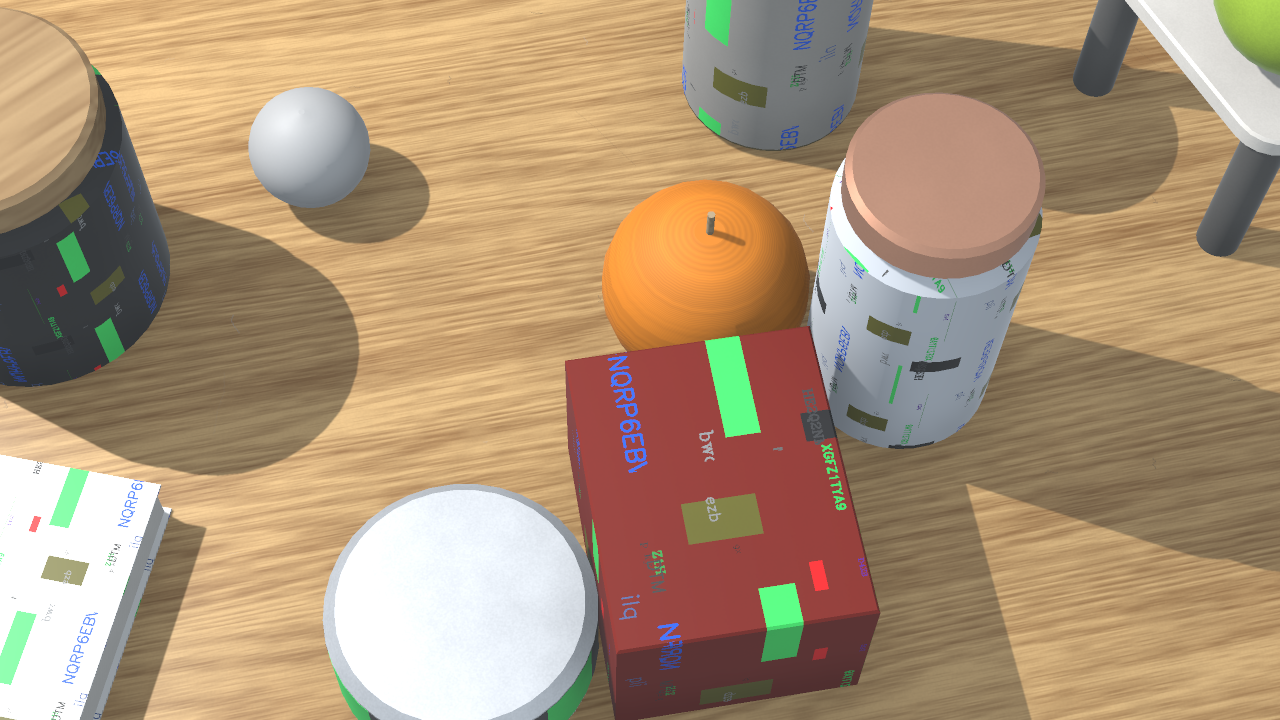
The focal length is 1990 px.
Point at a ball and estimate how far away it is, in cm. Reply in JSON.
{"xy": [309, 147], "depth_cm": 68.7}
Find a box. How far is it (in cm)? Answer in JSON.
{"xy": [718, 523], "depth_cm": 59.4}
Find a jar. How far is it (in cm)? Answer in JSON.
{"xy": [923, 265], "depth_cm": 57.5}
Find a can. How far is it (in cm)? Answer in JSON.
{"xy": [462, 610], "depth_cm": 60.9}
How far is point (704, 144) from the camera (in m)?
0.737
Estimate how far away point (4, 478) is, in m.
0.645
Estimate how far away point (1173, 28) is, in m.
0.677
